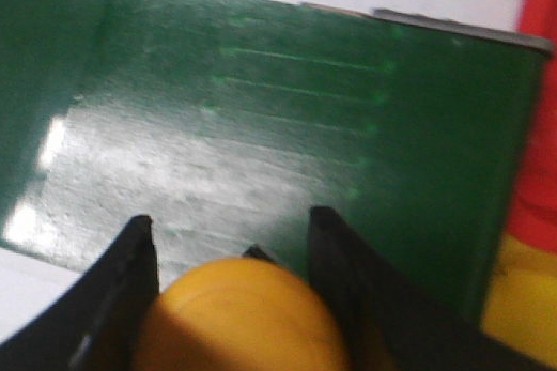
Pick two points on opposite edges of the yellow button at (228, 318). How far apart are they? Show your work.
Physical span ≈ 3.3 cm
Endpoints: (145, 318), (331, 318)
Span in pixels = 331 - 145 = 186 px
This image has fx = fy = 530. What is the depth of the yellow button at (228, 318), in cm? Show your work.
Distance = focal length · physical span / span in pixels = 530 · 3.3 / 186 = 9.4 cm
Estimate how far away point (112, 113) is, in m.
0.25
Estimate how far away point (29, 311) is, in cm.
31.3
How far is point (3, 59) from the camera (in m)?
0.27
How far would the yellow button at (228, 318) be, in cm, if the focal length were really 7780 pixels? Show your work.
Distance = focal length · physical span / span in pixels = 7780 · 3.3 / 186 = 138.0 cm
